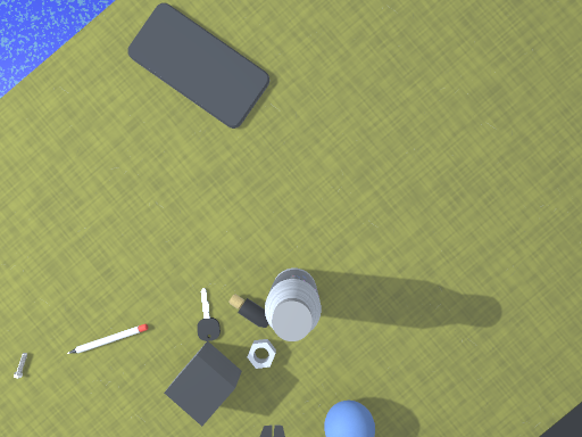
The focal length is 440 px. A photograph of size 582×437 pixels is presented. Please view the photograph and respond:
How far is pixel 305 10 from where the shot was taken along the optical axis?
473 mm

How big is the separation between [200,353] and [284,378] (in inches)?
3.86

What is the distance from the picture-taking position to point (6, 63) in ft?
4.049

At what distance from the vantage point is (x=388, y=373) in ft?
1.542

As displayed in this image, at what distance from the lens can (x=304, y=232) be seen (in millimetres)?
472

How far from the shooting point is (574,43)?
46.7 cm

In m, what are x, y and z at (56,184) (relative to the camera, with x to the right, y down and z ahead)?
(-0.253, -0.036, 0.478)

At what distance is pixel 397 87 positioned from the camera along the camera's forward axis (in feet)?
1.544

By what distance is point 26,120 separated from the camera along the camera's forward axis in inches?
18.83

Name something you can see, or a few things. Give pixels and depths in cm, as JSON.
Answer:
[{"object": "phone", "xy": [198, 65], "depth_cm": 46.7}, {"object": "key", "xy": [207, 322], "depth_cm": 47.0}, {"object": "pen", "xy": [109, 339], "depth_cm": 46.9}, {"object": "plug", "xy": [250, 311], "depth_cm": 45.5}, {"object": "ball", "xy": [349, 420], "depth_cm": 42.6}, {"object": "cube", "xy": [204, 384], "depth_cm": 42.5}]

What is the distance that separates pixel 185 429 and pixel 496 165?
1.422 feet

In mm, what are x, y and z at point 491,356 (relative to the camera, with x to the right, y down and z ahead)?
(212, 146, 468)

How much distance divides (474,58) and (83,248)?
1.521 feet

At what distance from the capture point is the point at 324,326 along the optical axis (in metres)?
0.472

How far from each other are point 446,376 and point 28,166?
0.499m
